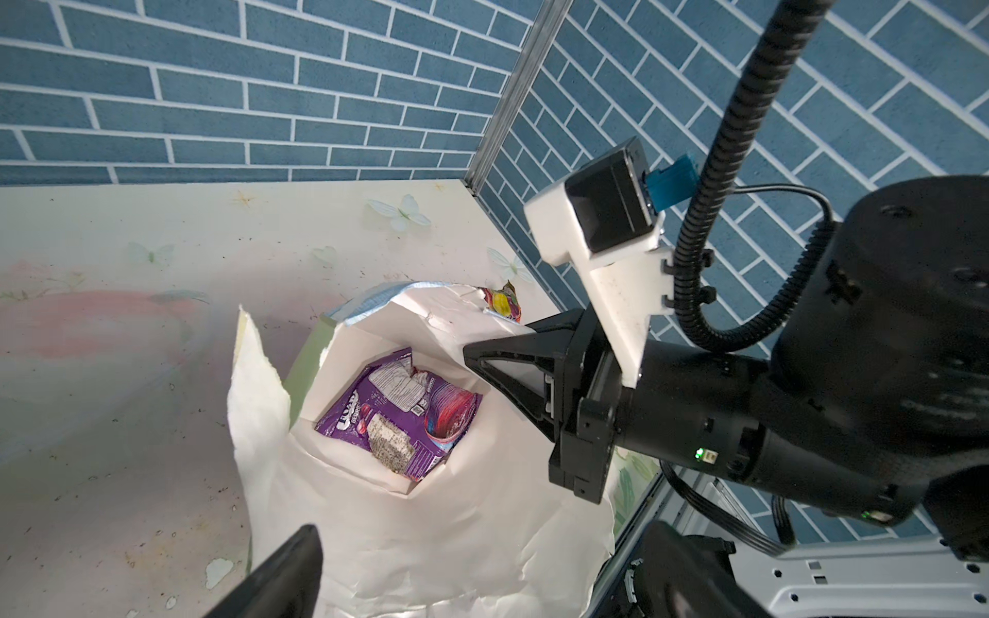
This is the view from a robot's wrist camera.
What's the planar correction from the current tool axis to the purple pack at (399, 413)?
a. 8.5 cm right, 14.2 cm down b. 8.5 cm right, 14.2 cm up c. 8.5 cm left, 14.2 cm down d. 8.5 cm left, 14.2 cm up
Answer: c
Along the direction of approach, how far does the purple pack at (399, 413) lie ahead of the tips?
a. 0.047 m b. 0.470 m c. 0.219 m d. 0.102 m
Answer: c
